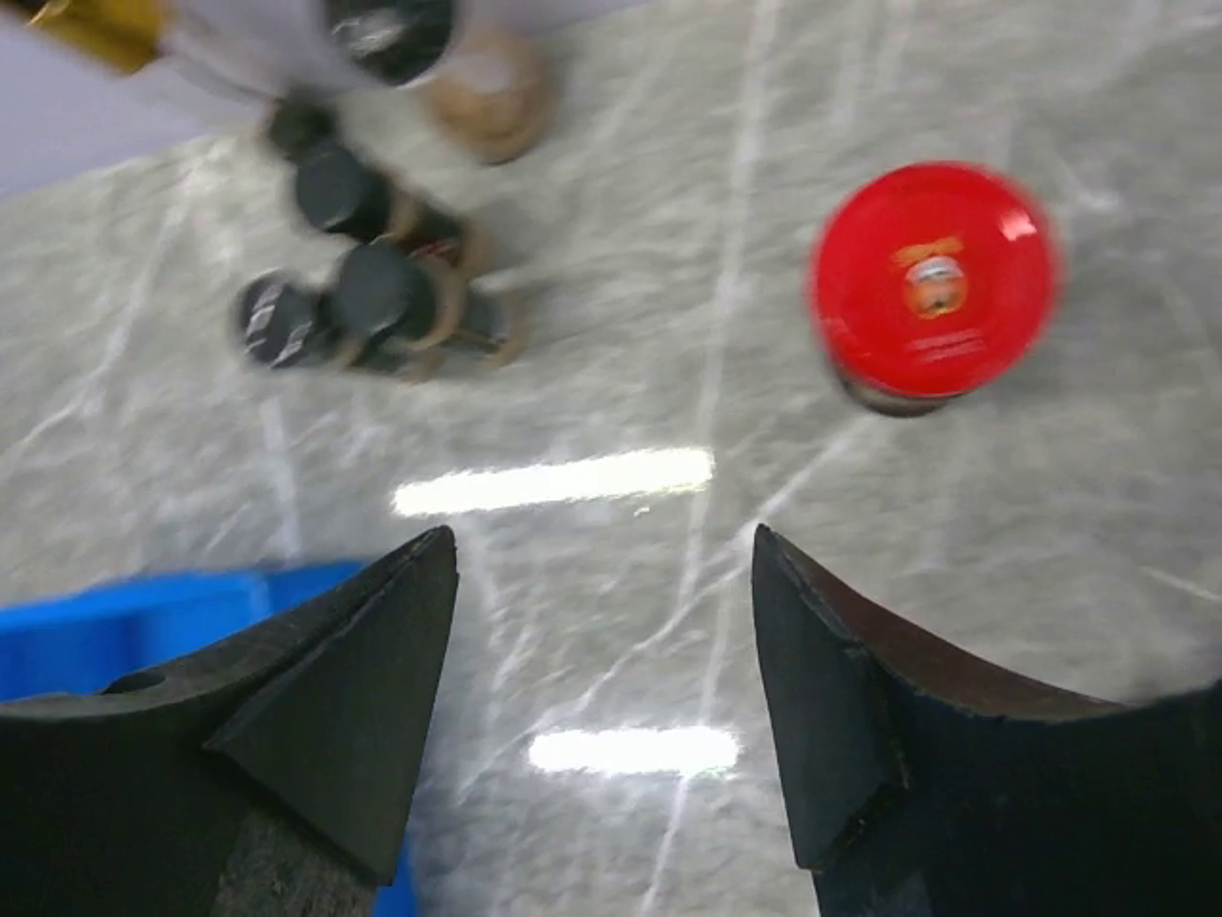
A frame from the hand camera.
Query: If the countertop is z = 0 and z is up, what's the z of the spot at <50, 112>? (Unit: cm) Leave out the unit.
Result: 5.2
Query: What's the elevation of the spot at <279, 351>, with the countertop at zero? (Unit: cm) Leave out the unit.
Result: 10.5
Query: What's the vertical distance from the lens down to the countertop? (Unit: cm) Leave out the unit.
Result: 36.0
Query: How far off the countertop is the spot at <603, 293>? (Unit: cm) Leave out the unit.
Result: 0.0
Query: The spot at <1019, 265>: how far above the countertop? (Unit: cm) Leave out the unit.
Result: 13.6
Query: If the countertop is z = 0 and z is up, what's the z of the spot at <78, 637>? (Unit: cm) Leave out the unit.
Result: 3.3
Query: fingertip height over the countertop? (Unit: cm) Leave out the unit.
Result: 21.8
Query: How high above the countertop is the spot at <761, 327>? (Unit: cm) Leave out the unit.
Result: 0.0
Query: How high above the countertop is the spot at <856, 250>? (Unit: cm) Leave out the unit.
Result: 13.6
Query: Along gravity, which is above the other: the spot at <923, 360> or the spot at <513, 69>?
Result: spot at <923, 360>
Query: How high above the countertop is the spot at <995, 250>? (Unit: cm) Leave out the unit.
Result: 13.6
